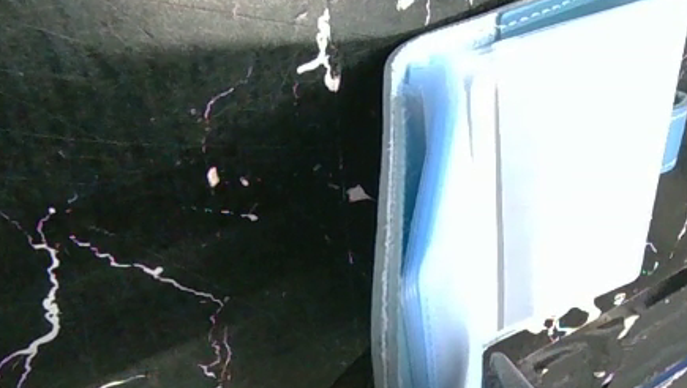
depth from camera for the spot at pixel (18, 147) about 12 cm
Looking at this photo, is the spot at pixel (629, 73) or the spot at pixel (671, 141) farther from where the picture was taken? the spot at pixel (671, 141)
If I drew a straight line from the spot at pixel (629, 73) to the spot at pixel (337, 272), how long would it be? about 9 cm
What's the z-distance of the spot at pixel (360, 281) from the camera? about 17 cm
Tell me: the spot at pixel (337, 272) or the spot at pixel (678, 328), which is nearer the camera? the spot at pixel (337, 272)
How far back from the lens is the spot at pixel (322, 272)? about 16 cm
